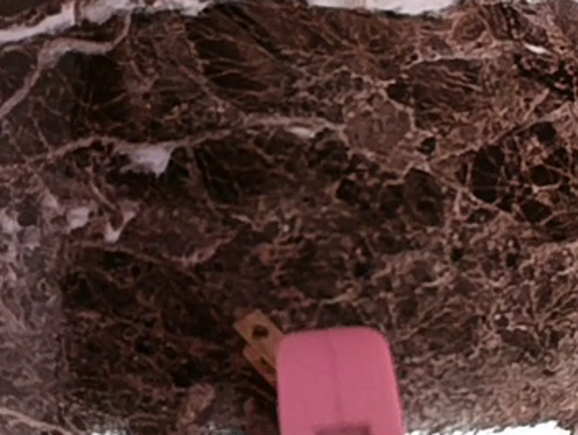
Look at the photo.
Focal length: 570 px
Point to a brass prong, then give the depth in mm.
(257, 341), 123 mm
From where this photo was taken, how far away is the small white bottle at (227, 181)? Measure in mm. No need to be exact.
no small white bottle in view
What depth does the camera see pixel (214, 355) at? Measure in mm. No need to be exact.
about 121 mm
